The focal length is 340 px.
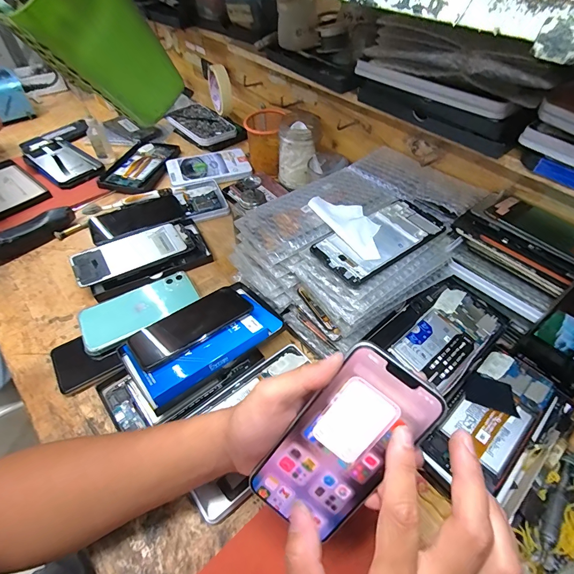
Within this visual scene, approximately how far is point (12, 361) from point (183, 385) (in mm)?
238

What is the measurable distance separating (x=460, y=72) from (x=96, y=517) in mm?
508

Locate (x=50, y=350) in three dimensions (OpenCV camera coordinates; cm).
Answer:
(-29.5, 8.0, 42.8)

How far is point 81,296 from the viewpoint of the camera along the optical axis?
1.595ft

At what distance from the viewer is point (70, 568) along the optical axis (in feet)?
1.215

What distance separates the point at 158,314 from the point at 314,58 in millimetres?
418

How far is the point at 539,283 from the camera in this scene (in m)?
0.377

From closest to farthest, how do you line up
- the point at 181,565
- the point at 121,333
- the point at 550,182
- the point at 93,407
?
the point at 181,565, the point at 550,182, the point at 93,407, the point at 121,333

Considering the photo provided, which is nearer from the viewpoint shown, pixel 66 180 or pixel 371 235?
pixel 371 235

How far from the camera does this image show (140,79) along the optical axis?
28.6 centimetres

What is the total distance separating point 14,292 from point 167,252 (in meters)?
0.218

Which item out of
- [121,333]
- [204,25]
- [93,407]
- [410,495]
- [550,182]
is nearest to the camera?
[410,495]

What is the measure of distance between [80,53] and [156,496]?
340 mm

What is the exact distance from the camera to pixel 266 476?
0.914 ft

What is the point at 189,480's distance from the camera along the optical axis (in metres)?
0.286

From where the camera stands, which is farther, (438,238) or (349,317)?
(438,238)

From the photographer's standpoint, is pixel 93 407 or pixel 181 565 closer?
pixel 181 565

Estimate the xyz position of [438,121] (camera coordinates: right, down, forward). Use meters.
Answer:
(0.165, -0.179, 0.374)

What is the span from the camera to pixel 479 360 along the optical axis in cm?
37.9

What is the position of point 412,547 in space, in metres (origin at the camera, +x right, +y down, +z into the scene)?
(0.070, 0.145, 0.191)

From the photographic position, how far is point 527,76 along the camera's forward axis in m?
0.290

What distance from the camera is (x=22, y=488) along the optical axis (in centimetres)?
27.2

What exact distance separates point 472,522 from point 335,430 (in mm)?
100
